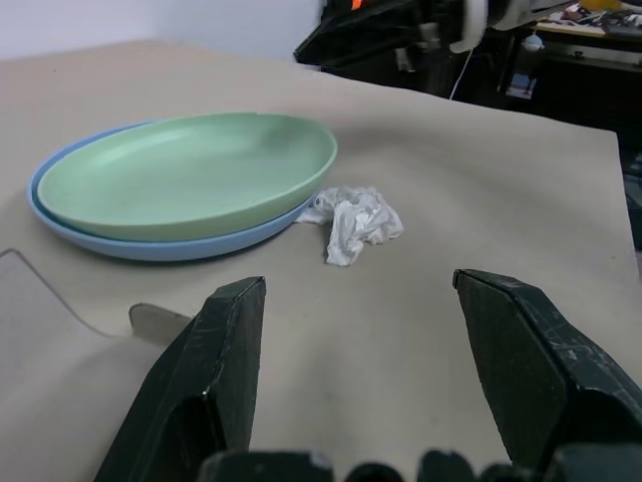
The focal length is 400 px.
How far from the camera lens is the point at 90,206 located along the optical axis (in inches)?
10.47

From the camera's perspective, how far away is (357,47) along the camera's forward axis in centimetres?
24.1

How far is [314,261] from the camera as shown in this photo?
24.7cm

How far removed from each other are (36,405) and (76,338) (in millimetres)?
32

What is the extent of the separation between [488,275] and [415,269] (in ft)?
0.510

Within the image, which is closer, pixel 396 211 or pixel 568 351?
pixel 568 351

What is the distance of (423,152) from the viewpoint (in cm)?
39.8

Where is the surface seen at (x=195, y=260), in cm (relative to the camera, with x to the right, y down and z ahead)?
(-7.6, 1.1, 23.8)

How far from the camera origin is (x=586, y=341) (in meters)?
0.065

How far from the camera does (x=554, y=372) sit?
0.204ft

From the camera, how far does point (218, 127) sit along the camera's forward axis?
366 millimetres

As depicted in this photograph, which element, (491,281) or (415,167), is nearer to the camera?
(491,281)

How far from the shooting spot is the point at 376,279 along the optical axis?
239mm

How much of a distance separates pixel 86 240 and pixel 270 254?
0.103 metres

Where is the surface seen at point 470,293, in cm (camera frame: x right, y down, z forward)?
(3.7, 1.3, 9.7)

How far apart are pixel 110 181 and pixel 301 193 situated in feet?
0.518

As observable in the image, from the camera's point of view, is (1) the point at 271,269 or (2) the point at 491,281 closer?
(2) the point at 491,281
